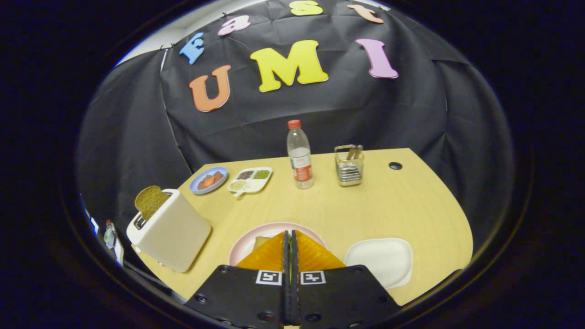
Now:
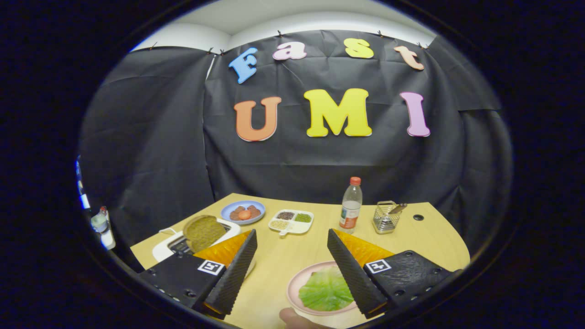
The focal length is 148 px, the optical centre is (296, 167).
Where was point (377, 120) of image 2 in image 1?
[333, 65]
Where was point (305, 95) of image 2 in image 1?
[251, 56]
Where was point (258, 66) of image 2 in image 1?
[205, 45]
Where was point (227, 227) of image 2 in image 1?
[170, 195]
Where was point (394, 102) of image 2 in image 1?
[350, 48]
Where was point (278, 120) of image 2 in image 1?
[230, 85]
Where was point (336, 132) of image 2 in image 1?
[289, 83]
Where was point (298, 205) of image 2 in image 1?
[259, 163]
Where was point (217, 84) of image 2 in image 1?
[171, 71]
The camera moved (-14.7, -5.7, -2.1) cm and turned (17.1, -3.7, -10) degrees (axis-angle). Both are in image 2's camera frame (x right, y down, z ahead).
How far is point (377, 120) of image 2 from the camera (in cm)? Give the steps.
In image 1: (333, 65)
Lens distortion: too large to triangulate
Depth ≈ 68.9 cm
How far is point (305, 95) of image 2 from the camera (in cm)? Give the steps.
In image 1: (251, 56)
Lens distortion: too large to triangulate
Depth ≈ 76.2 cm
